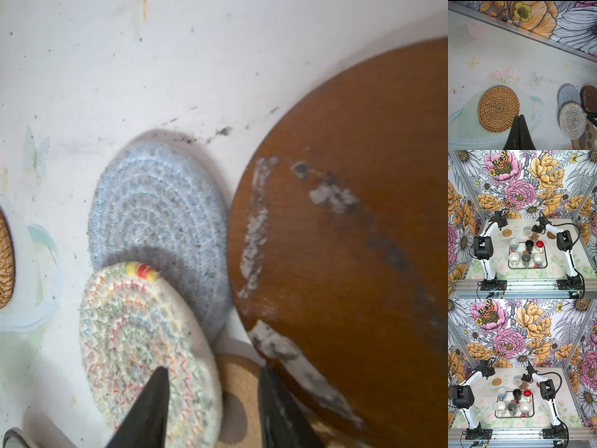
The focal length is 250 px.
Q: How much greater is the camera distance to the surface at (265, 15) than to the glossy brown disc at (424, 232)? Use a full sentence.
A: The depth of the surface at (265, 15) exceeds that of the glossy brown disc at (424, 232) by 3.2 centimetres.
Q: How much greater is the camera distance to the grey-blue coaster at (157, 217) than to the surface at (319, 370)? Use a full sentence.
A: The depth of the grey-blue coaster at (157, 217) exceeds that of the surface at (319, 370) by 4.5 centimetres.
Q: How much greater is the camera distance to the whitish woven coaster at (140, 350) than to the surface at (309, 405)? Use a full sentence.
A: The depth of the whitish woven coaster at (140, 350) exceeds that of the surface at (309, 405) by 4.1 centimetres.
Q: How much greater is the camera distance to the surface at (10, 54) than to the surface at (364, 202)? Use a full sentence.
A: The depth of the surface at (10, 54) exceeds that of the surface at (364, 202) by 13.9 centimetres.
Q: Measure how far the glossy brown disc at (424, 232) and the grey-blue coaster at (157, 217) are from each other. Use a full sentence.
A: Measured point to point, the glossy brown disc at (424, 232) and the grey-blue coaster at (157, 217) are 10.7 centimetres apart.
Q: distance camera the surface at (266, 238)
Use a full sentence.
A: The camera depth at the surface at (266, 238) is 9.1 centimetres.
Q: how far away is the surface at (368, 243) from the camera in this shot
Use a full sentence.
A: Seen from the camera, the surface at (368, 243) lies at a depth of 7.5 centimetres.
